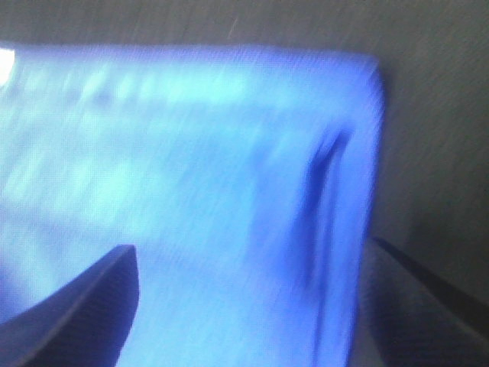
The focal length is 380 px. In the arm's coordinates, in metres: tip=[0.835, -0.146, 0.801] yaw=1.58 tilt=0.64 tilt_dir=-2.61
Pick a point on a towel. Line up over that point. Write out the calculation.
Towel: at (192, 192)
Where the gripper would land: (280, 261)
Offset right in the image ≈ -0.044 m
Offset up in the image ≈ 0.031 m
Image right, in the arm's axes = (cos(yaw), sin(yaw)) = (cos(1.58), sin(1.58)) = (-0.009, 1.000)
Image up, in the arm's axes = (-sin(yaw), cos(yaw)) = (-1.000, -0.009)
Move = offset right × image right + offset up × image up = -0.044 × (-0.009, 1.000) + 0.031 × (-1.000, -0.009) = (-0.031, -0.044) m
Goal = tip + move = (0.835, -0.146) + (-0.031, -0.044) = (0.804, -0.190) m
Length of the move = √((-0.031)² + (-0.044)²) = 0.054 m
Already lined up (within 0.02 m)? 0.054 ≥ 0.02, so no
